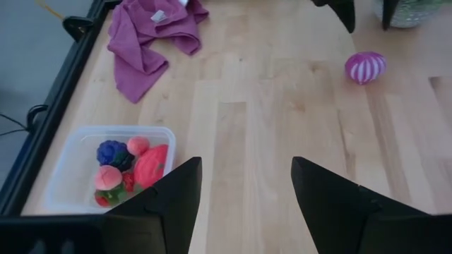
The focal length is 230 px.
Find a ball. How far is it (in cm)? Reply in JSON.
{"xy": [366, 63], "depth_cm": 32.4}
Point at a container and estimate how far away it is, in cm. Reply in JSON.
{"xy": [69, 191], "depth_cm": 32.9}
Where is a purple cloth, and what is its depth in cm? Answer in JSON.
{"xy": [134, 31], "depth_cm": 47.3}
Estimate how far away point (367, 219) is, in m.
0.058
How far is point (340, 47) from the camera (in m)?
0.402
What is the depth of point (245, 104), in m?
0.381
